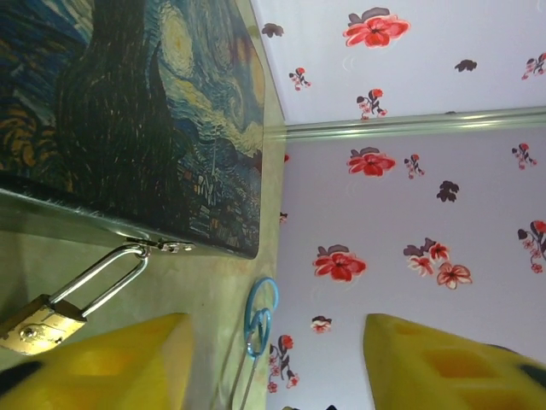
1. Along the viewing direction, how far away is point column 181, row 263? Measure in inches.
12.9 in
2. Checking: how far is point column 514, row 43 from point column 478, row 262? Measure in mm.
443 mm
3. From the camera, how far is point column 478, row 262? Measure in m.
0.716 m
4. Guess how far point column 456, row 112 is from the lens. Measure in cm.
82.9 cm
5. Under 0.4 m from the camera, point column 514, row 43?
nope
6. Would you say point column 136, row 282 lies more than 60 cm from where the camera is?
nope
